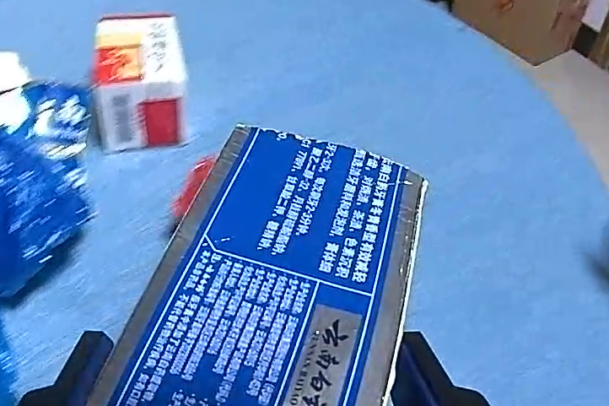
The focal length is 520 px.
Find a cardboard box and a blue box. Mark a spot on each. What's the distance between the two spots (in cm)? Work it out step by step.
Cardboard box: at (138, 94), depth ≈ 26.7 cm
Blue box: at (250, 365), depth ≈ 9.4 cm
Offset in the image plane ≈ 10.7 cm
Depth offset = 26.7 − 9.4 = 17.3 cm
Straight-line distance = √(offset in the image plane² + depth offset²) = √(10.7² + 17.3²) = 20.3 cm
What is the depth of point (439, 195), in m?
0.301
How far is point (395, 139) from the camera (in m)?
0.334
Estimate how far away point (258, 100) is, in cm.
35.0
